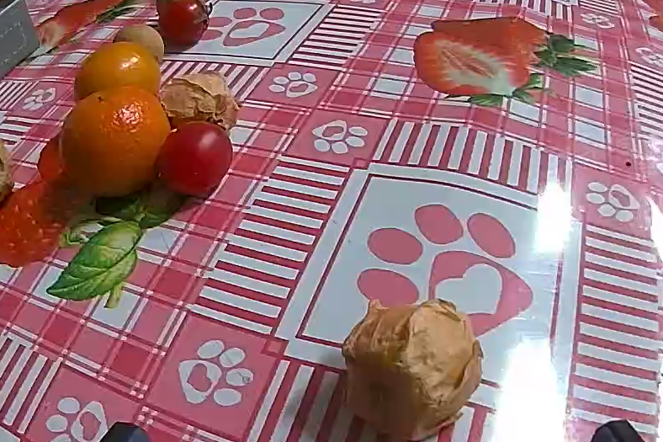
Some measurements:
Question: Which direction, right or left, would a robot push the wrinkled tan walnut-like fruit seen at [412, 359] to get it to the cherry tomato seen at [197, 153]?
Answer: left

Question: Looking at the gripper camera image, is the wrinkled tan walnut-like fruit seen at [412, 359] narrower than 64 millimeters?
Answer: yes

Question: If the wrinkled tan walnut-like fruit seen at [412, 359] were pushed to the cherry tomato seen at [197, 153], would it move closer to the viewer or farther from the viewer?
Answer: farther

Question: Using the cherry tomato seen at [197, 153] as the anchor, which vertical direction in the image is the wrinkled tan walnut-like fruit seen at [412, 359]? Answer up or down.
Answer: down

